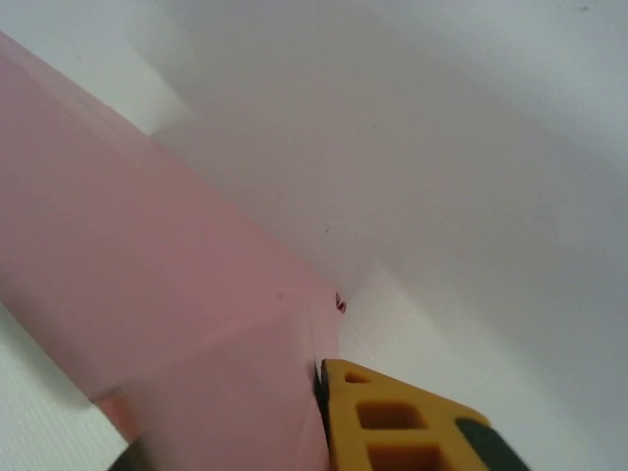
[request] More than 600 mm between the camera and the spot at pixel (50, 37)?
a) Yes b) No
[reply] b
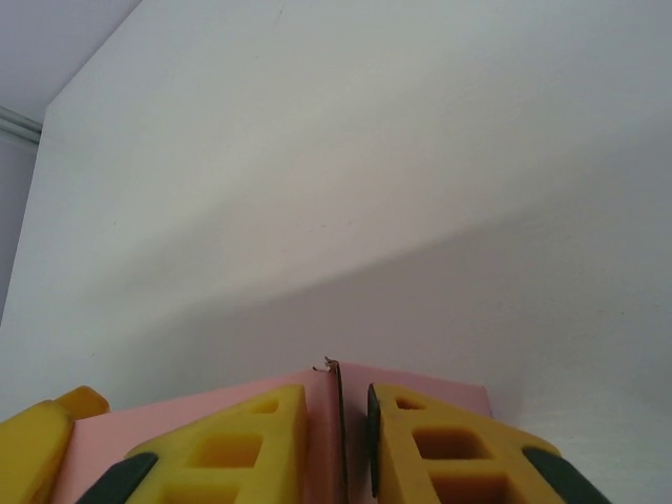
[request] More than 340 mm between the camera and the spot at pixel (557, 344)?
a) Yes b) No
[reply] b
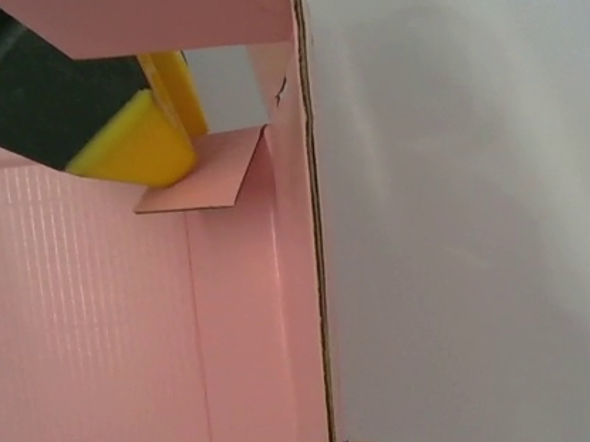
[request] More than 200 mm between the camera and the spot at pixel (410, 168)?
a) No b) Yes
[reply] b
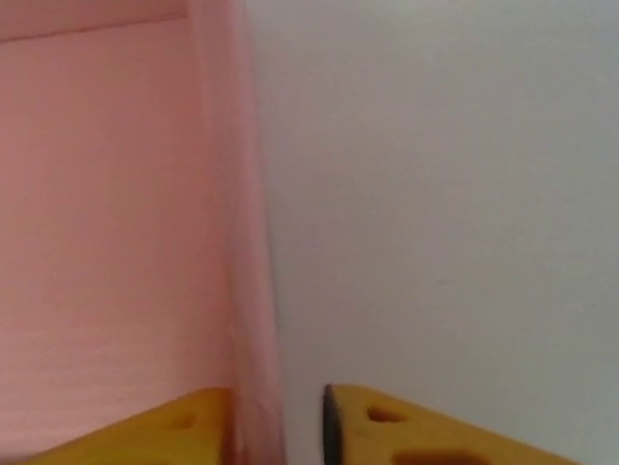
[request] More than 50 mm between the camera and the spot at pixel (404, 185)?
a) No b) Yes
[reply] b
